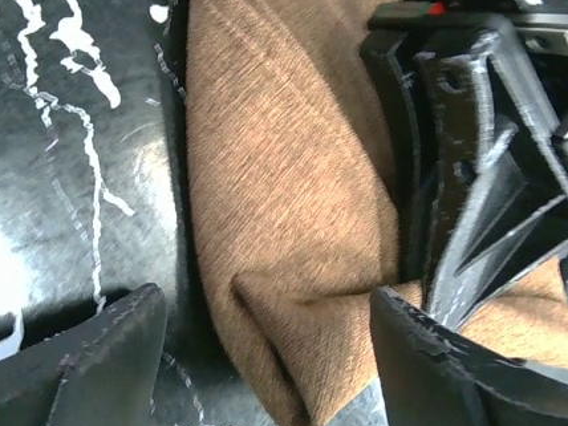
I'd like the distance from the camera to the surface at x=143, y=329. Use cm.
around 13 cm
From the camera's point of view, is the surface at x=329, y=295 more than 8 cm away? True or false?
true
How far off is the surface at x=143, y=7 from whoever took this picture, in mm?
around 161 mm
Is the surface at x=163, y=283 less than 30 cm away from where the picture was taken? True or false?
true
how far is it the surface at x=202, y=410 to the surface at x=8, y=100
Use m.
around 0.10 m
